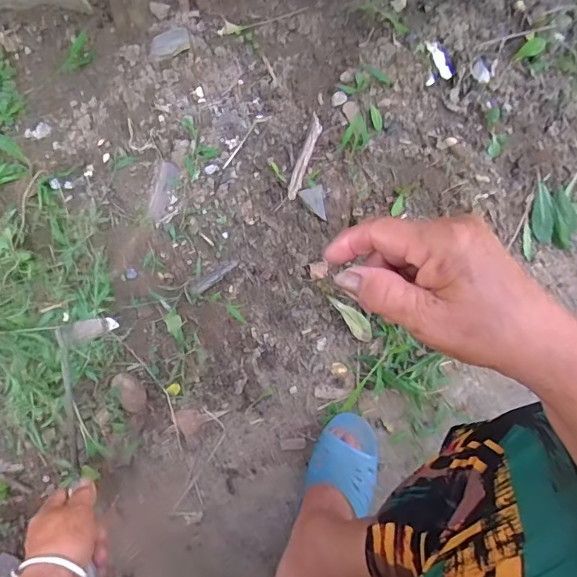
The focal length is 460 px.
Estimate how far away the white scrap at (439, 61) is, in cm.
73.4
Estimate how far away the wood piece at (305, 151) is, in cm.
66.7
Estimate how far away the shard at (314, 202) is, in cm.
66.8
